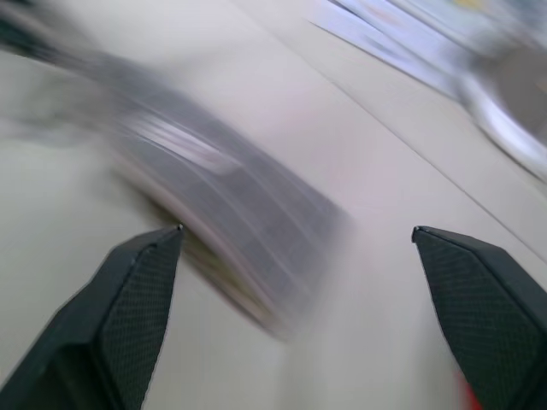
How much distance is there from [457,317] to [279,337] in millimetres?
120

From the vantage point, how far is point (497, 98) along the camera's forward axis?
327 mm

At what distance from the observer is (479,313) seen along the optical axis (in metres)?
0.071

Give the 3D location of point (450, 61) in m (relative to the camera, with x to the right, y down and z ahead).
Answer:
(0.185, -0.148, 0.340)

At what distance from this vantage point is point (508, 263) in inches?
2.78

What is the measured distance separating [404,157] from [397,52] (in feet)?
0.444

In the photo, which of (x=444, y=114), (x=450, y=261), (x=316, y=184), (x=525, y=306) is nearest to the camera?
(x=525, y=306)

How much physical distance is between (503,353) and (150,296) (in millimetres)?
73

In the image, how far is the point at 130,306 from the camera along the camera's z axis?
6.6cm

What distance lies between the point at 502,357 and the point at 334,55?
34.5cm

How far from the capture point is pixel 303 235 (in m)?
0.223

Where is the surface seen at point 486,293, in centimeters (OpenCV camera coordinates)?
(4.5, 1.8, 6.9)

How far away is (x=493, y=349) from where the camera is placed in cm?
6.7

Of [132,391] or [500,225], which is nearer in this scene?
[132,391]

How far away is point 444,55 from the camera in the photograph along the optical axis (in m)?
0.337

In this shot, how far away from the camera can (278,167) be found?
0.247m

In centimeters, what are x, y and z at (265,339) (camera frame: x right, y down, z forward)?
(-0.2, 7.2, 18.0)

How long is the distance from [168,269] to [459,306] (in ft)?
0.241

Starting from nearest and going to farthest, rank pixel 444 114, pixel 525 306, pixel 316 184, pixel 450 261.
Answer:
pixel 525 306 < pixel 450 261 < pixel 316 184 < pixel 444 114

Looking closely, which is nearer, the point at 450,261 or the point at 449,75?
the point at 450,261

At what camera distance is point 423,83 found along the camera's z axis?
363 millimetres

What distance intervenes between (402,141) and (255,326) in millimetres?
221

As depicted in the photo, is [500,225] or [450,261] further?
[500,225]
